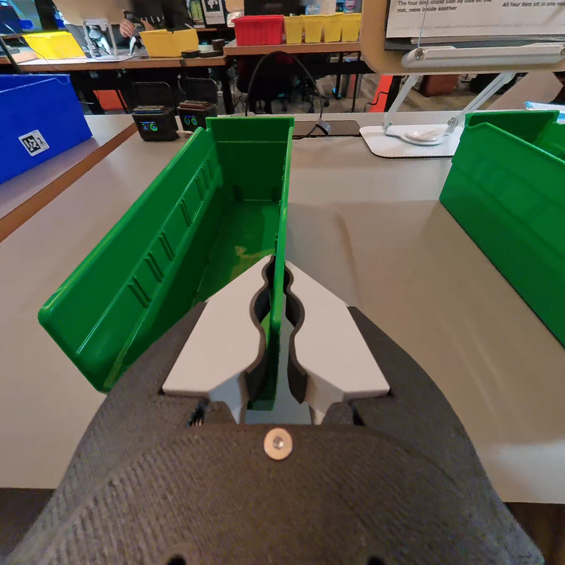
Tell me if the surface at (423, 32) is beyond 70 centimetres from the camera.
No
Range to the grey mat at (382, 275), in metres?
About 0.250 metres
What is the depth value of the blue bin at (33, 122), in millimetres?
About 410 millimetres
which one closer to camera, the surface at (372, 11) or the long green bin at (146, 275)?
The long green bin at (146, 275)
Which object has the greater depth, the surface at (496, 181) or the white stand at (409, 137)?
The white stand at (409, 137)
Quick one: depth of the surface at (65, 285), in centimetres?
About 11.1 centimetres
